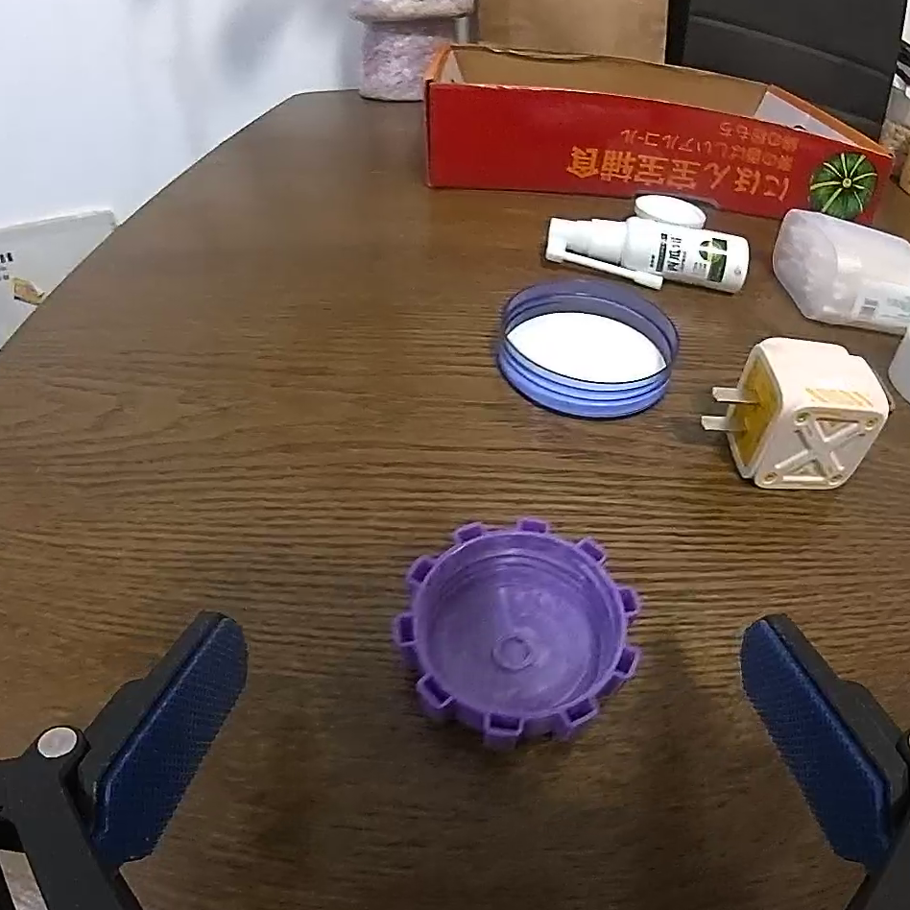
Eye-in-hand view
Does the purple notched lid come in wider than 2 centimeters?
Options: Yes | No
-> Yes
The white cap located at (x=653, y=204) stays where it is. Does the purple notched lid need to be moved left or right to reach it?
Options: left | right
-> right
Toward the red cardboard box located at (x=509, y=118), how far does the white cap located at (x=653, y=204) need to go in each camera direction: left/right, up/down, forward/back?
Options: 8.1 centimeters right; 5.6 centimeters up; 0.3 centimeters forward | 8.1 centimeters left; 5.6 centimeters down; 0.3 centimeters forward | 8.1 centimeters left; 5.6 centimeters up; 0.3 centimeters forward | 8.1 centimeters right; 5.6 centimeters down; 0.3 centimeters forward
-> 8.1 centimeters left; 5.6 centimeters up; 0.3 centimeters forward
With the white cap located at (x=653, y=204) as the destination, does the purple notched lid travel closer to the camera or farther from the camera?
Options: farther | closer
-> farther
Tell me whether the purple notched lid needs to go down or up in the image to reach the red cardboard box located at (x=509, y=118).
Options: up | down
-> up
